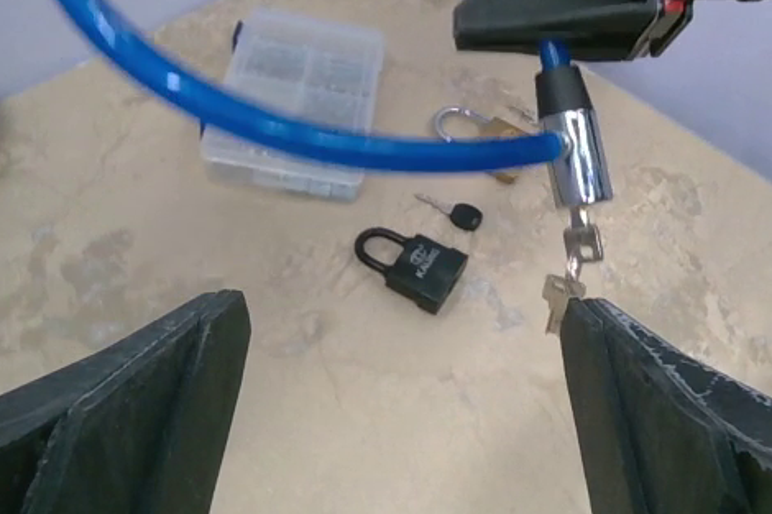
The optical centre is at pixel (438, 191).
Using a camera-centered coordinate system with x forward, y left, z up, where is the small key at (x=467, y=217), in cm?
(63.4, -2.5, -2.3)
